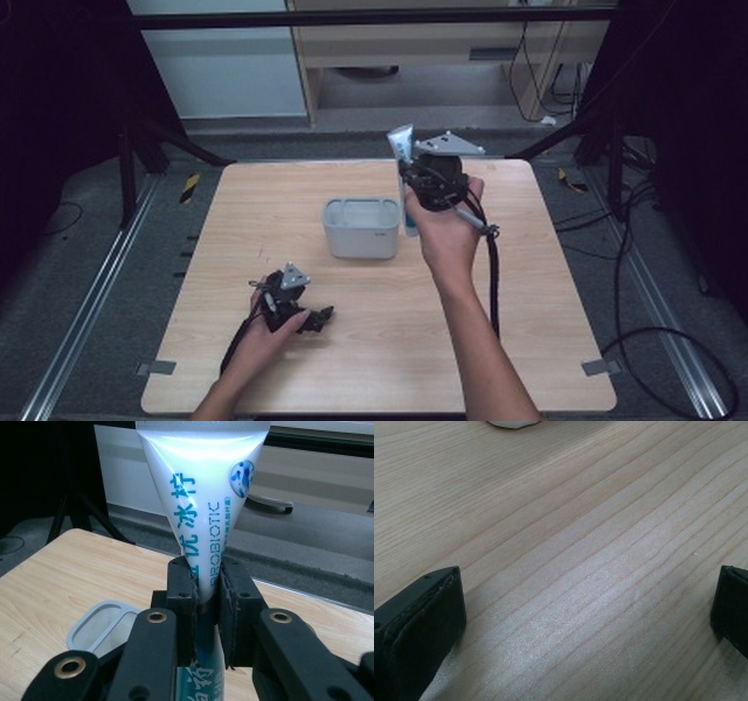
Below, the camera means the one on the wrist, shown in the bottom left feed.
Estimate the true distance between the tube at column 208, row 497 and the container at column 97, row 625. Round it. Tell me briefly.
=> ~27 centimetres
Can you tell how far the container at column 97, row 625 is from the camera? Round it. Tell me briefly.
=> About 31 centimetres from the camera.
Please compute the straight-line distance between the spot at pixel column 112, row 508 and the spot at pixel column 257, row 653. Round it. Tell me briefly.
=> About 188 centimetres.
What is the distance between the spot at pixel column 318, row 627 and the spot at pixel column 307, row 547, measured point to point? Round it. Answer in a sentence.
=> I get 127 centimetres.
For this image, determine the depth of the tube at column 208, row 497. Round it. Answer in a sentence.
=> Its depth is about 8 centimetres.
